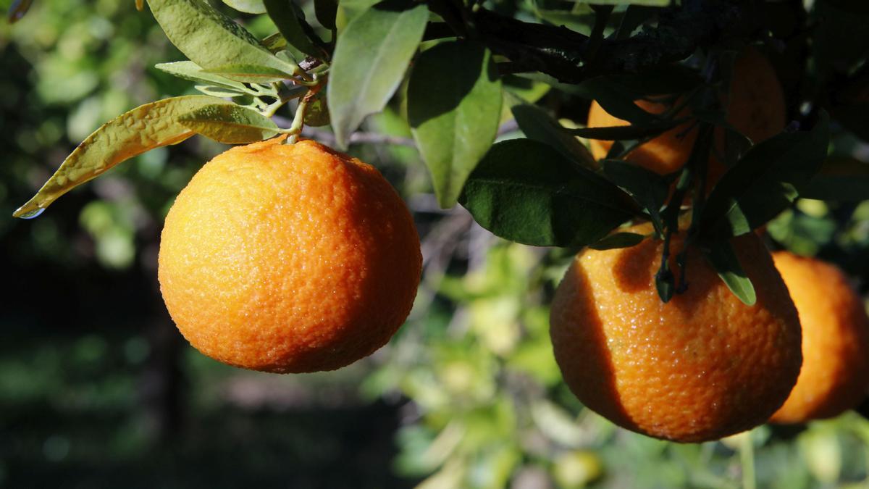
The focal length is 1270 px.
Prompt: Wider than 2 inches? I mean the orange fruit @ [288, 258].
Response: yes

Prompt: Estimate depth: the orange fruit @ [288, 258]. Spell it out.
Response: thirteen inches

